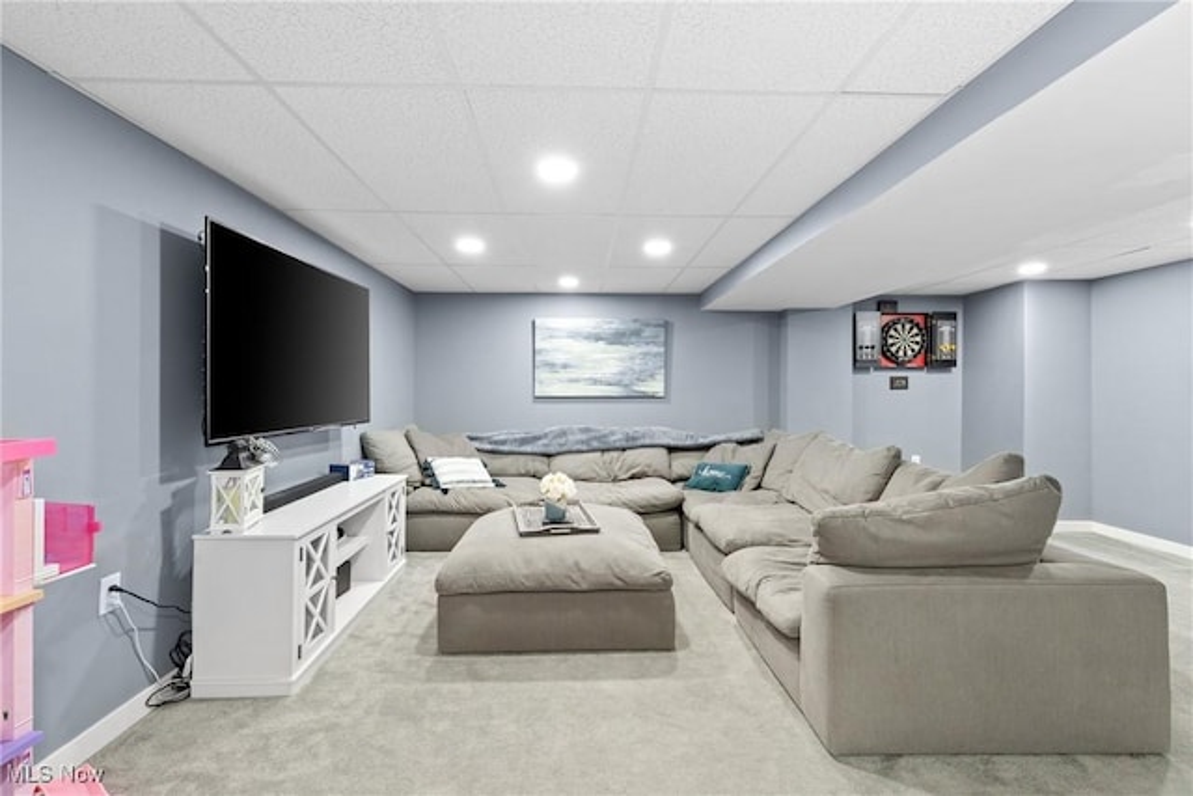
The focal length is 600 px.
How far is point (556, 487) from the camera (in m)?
3.441
